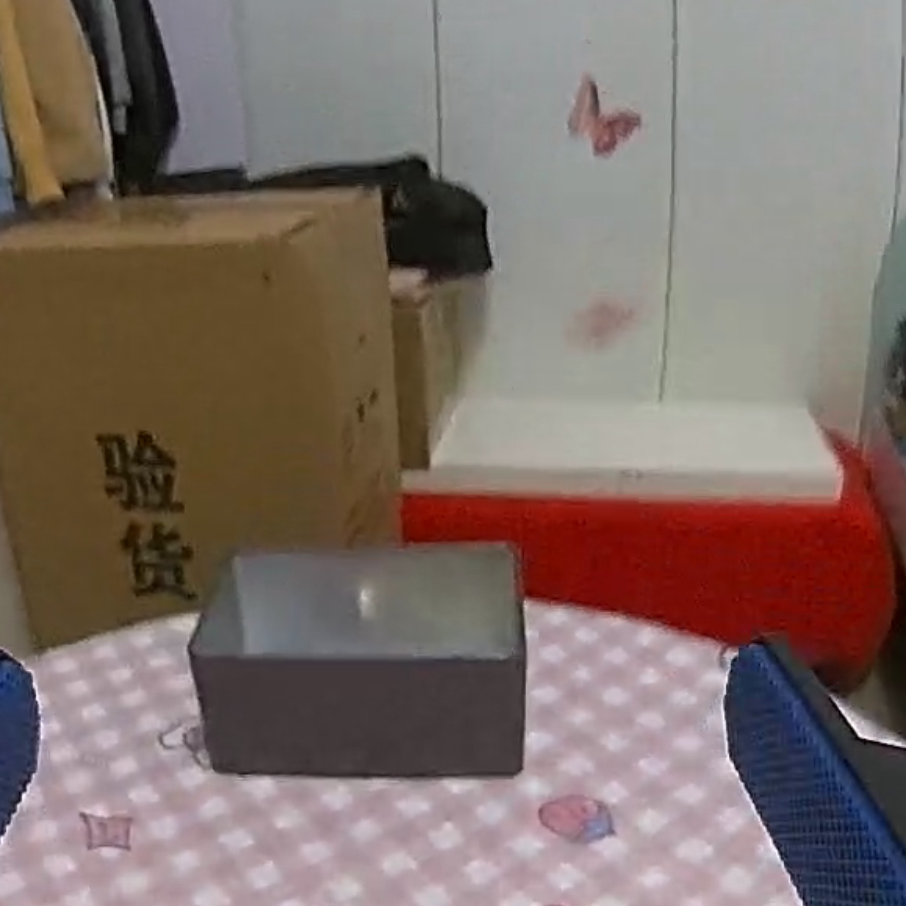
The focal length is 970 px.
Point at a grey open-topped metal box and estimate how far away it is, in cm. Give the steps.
Position in the image: (363, 657)
Edges: (190, 661), (526, 661)
Size in the image = 526 - 190 = 336 px
Real size ≈ 14.1 cm
Depth = focal length * real size / size in the image = 970 * 14.1 / 336 = 40.7 cm
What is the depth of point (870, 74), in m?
1.402
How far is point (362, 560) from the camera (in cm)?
47.8
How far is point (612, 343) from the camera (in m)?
1.690
